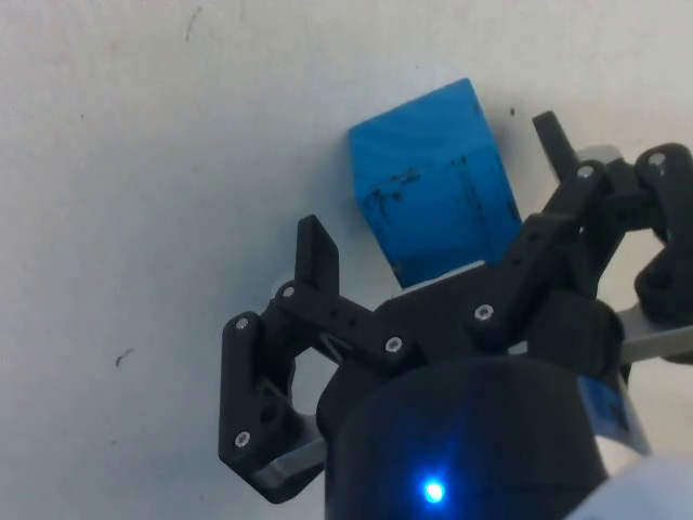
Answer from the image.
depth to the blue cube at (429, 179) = 215 mm.
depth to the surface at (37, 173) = 266 mm.
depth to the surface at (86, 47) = 235 mm.
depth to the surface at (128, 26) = 232 mm.
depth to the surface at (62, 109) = 249 mm.
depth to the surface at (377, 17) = 233 mm.
